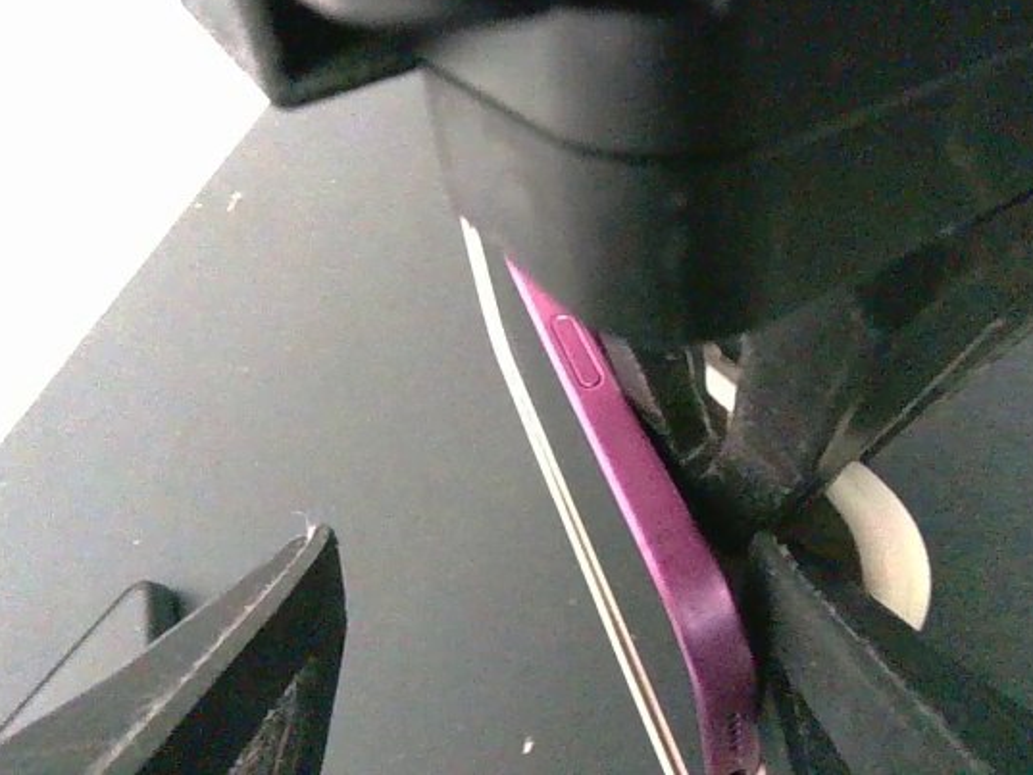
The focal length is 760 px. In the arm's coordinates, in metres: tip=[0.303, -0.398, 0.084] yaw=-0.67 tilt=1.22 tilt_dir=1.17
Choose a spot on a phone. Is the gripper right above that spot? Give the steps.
Phone: at (641, 497)
Where the gripper would land: (771, 696)
Gap right in the image ≈ 0.016 m, after correcting for the viewing angle (in raw pixels, the point is left of the landing spot)
Gap up in the image ≈ 0.007 m
Image right, in the arm's axes = (cos(yaw), sin(yaw)) = (cos(-0.67), sin(-0.67)) = (0.784, -0.621)
Image up, in the arm's axes = (-sin(yaw), cos(yaw)) = (0.621, 0.784)
Move = gap right × image right + gap up × image up = 0.016 × (0.784, -0.621) + 0.007 × (0.621, 0.784) = (0.017, -0.004) m
Goal = tip + move = (0.303, -0.398) + (0.017, -0.004) = (0.320, -0.402) m
Length of the move = √(0.017² + (-0.004)²) = 0.017 m
Lined up (within 0.02 m)? 0.017 < 0.02, so yes
